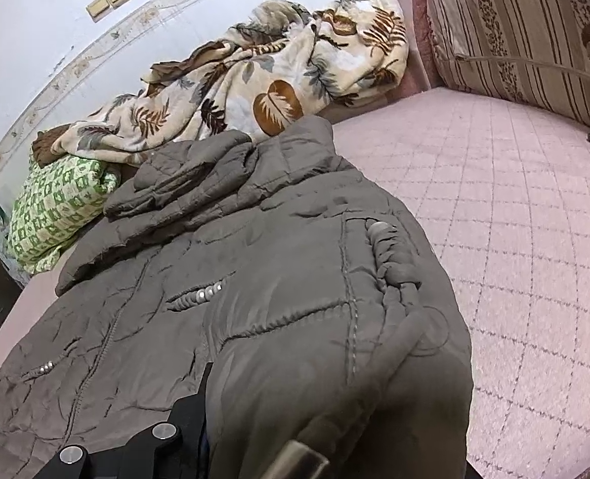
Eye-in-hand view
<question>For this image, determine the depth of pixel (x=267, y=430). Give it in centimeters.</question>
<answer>6.2</answer>
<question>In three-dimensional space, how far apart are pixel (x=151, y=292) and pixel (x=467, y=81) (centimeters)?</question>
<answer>71.3</answer>
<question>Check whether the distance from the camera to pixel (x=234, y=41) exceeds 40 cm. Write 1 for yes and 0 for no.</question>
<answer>1</answer>
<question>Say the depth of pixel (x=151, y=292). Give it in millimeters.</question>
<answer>269</answer>
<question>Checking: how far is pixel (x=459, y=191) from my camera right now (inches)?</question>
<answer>10.5</answer>
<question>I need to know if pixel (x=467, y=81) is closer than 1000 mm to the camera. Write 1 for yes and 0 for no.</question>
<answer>1</answer>
